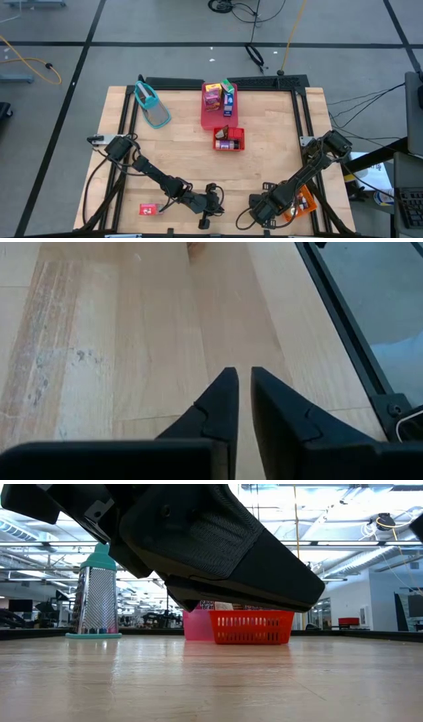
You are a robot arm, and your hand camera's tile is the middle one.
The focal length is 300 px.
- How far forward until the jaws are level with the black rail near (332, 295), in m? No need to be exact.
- 0.12 m
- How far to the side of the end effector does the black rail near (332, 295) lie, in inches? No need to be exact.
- 3 in to the right
